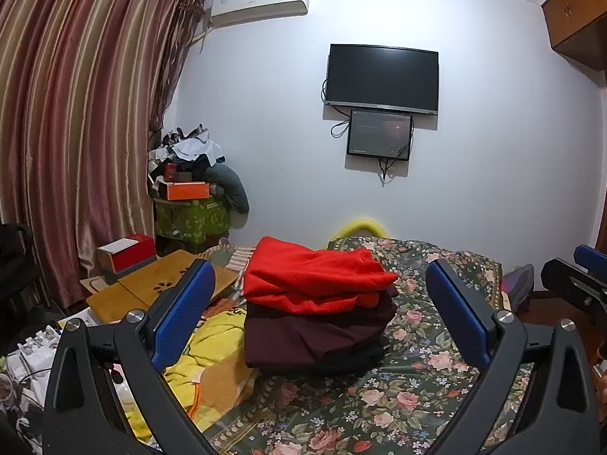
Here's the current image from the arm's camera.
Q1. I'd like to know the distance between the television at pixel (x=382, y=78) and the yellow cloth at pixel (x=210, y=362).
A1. 1.60 m

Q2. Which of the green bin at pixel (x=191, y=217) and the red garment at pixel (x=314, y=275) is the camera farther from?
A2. The green bin

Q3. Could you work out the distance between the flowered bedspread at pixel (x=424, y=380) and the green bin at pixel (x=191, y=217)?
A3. 1.43 m

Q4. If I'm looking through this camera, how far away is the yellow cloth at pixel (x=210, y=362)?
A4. 0.40 m

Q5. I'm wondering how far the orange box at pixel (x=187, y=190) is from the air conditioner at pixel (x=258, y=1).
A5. 1.45 m

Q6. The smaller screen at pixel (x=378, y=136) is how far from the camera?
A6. 1.50 m

